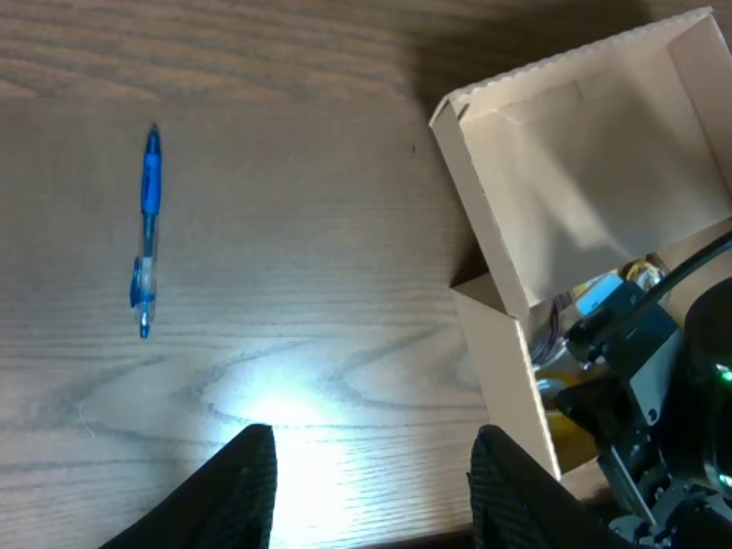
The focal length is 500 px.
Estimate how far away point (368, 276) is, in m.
0.393
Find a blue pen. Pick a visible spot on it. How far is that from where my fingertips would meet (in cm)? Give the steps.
Where the fingertips would meet: at (364, 450), depth ≈ 9.5 cm
Blue pen: at (144, 273), depth ≈ 34.4 cm
Forward = object depth - fingertip depth = 34.4 - 9.5 = 24.9 cm
Right of the fingertips ≈ -15.6 cm
Down from the fingertips ≈ -3.5 cm
Distance = √(forward² + right² + down²) = √(24.9² + (-15.6)² + (-3.5)²) = 29.6 cm
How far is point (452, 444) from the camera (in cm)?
44.1
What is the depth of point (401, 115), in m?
0.378
